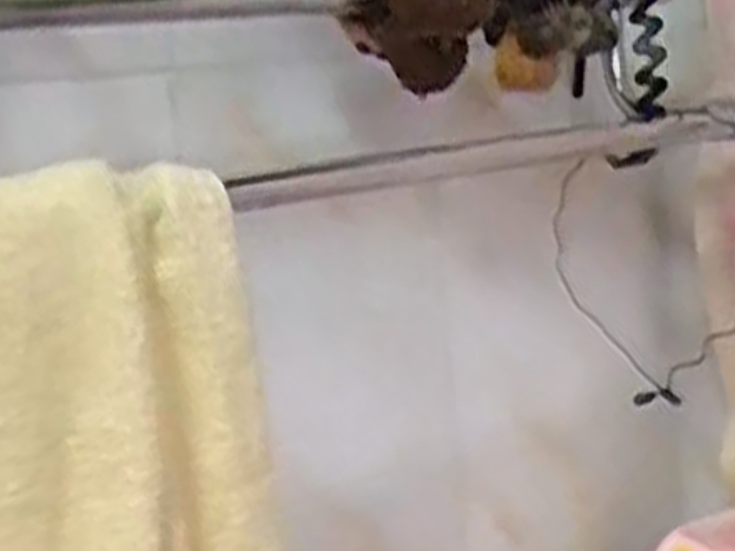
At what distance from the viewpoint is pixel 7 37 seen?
1.670 feet

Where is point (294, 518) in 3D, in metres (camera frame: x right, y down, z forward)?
(-0.038, 0.126, 0.649)

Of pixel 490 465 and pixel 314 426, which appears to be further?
pixel 490 465

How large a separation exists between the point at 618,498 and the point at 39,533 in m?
0.48

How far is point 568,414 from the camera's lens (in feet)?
2.48

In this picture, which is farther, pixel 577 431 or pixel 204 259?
pixel 577 431

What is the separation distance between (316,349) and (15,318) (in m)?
0.24

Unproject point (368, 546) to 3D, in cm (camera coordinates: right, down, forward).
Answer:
(0.0, 14.9, 68.8)

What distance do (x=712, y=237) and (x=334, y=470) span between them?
0.815 feet

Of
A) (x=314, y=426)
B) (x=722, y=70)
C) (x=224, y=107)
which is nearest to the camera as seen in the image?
(x=224, y=107)

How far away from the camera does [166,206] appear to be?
414 millimetres

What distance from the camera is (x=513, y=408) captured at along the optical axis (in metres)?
0.73

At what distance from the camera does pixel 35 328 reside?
15.20 inches

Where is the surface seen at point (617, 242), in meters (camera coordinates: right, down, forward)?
(0.146, -0.019, 0.737)

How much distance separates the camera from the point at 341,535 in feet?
2.21

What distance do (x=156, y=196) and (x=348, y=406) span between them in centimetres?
25.7

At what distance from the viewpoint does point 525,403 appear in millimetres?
735

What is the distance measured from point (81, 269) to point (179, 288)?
0.04 meters

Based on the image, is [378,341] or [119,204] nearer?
[119,204]

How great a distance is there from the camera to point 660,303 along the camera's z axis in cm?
77.7

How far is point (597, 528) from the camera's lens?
0.78 m

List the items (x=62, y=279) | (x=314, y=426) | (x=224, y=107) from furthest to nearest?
(x=314, y=426), (x=224, y=107), (x=62, y=279)

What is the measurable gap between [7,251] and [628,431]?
0.49m
